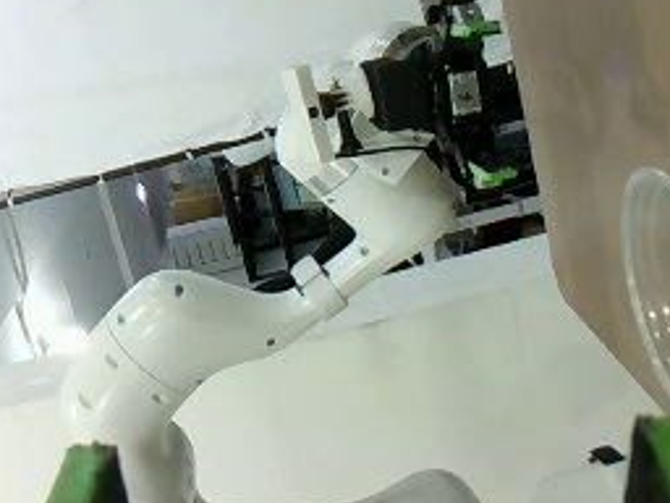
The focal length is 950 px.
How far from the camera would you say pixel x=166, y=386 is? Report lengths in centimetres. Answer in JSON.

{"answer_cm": 82.9}

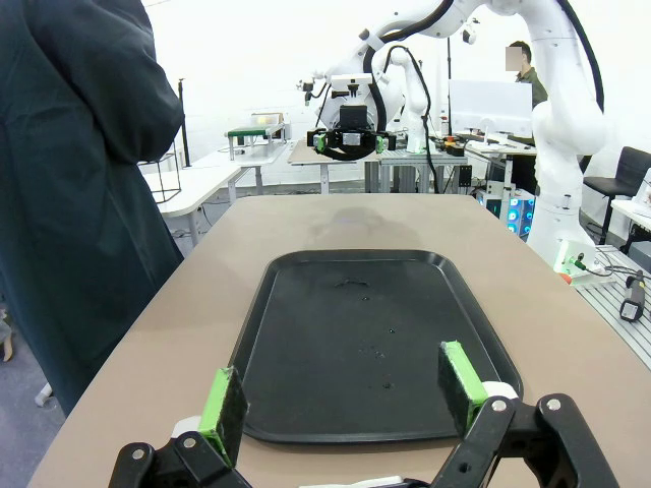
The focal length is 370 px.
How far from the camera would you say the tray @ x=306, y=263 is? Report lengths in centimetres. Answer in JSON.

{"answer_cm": 54.8}

